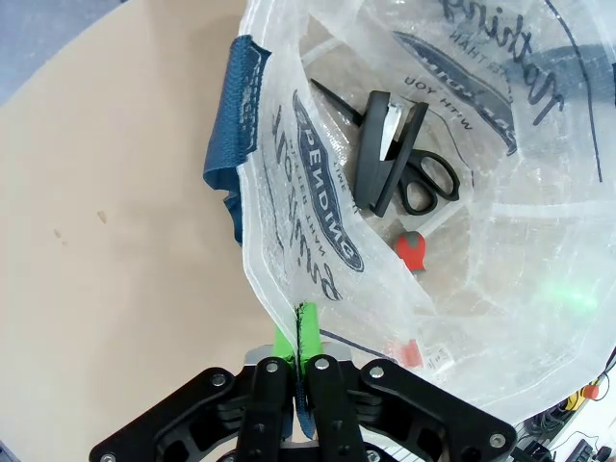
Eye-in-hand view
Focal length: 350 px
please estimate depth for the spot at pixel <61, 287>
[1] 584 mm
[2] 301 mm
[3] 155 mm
[2] 301 mm
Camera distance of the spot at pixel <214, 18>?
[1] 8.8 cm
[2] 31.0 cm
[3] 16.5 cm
[2] 31.0 cm
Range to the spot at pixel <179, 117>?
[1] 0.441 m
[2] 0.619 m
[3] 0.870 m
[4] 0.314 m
[4] 0.314 m
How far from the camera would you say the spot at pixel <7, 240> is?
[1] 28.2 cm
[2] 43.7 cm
[1] 28.2 cm
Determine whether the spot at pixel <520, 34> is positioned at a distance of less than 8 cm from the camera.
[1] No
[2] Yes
[1] No
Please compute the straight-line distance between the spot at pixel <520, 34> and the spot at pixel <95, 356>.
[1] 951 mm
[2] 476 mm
[2] 476 mm
